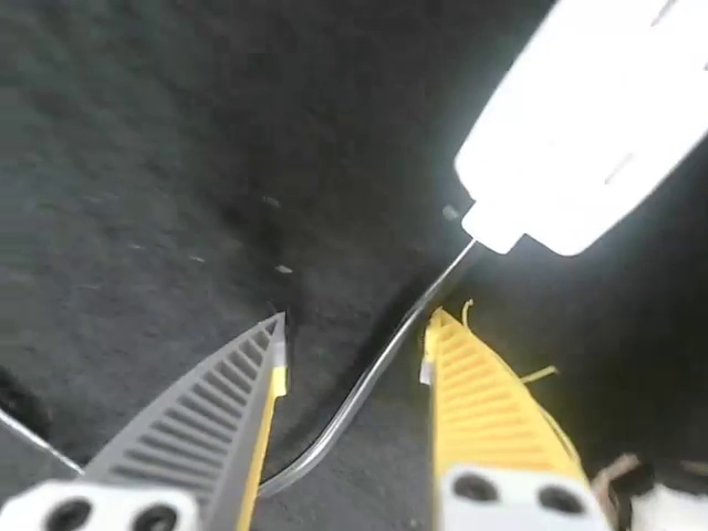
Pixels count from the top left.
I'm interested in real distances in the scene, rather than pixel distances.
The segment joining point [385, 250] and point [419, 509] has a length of 3 inches.
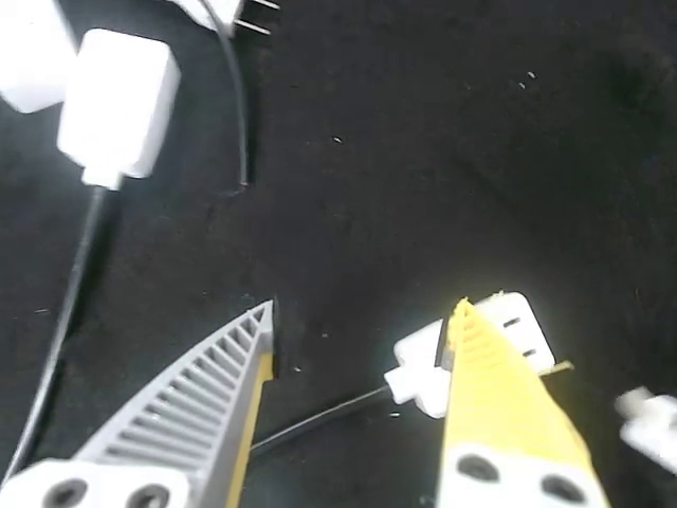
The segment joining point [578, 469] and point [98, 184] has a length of 7 inches.
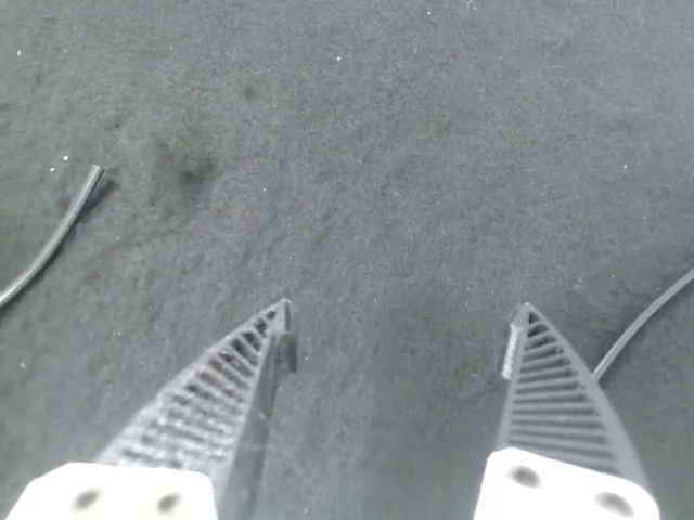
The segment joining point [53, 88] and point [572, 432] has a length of 9 inches.
